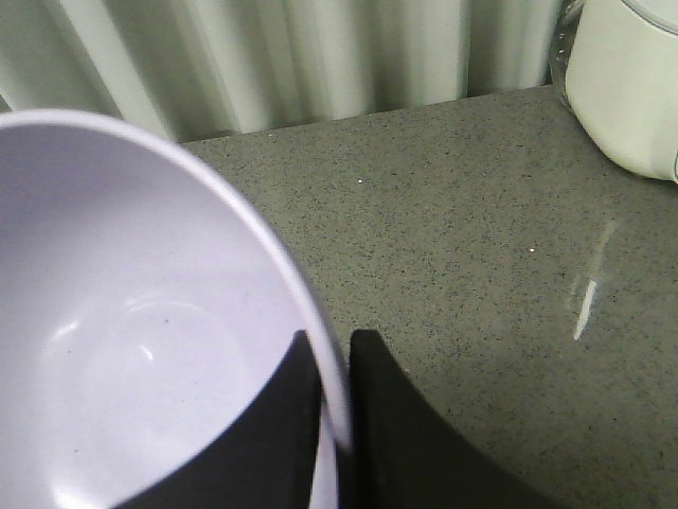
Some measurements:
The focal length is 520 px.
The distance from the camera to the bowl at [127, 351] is 17 cm.
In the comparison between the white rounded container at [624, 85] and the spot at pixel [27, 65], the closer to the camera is the white rounded container at [624, 85].
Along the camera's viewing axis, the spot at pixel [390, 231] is 54 cm out.
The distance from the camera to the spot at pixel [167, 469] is 16 cm.
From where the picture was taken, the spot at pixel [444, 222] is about 54 cm away.
